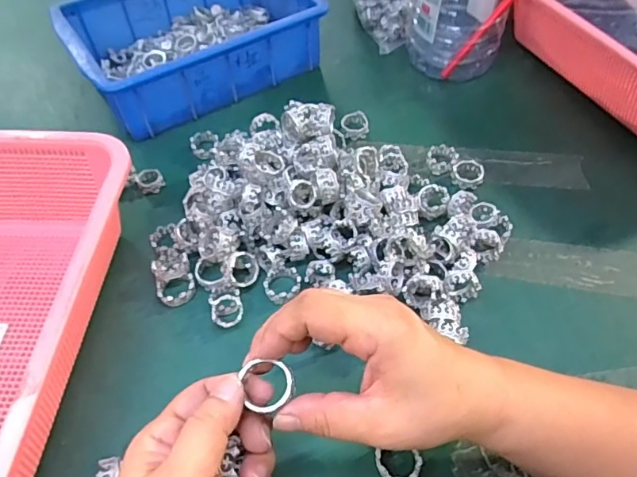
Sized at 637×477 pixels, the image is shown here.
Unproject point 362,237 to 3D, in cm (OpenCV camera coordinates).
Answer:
(3.5, -0.1, 39.0)

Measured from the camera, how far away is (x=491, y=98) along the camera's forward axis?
519 mm

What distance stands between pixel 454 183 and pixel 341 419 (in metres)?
0.267

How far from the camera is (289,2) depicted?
550mm

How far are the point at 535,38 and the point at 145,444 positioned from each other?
52.4 centimetres

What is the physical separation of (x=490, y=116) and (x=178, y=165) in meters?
0.314

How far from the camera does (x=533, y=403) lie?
9.62 inches

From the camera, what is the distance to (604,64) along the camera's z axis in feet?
1.451

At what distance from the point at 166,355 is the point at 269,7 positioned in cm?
43.0

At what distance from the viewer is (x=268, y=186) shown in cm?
40.0

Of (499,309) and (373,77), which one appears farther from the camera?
(373,77)

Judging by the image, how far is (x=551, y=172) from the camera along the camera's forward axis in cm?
45.0

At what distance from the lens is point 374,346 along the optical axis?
0.230m

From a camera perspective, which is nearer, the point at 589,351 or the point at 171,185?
the point at 589,351

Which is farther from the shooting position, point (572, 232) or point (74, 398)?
point (572, 232)

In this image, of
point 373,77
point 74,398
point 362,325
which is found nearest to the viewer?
point 362,325

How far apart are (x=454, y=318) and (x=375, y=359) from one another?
4.86 inches

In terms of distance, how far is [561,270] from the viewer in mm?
387

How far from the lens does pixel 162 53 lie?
0.526 meters

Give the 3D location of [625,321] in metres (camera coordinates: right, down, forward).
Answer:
(0.223, 0.060, 0.356)

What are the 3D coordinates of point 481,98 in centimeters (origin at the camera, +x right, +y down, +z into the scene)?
(17.1, -14.7, 52.0)

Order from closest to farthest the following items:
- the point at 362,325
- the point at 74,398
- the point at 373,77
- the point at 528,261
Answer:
the point at 362,325
the point at 74,398
the point at 528,261
the point at 373,77

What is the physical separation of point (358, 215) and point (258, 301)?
0.102 meters
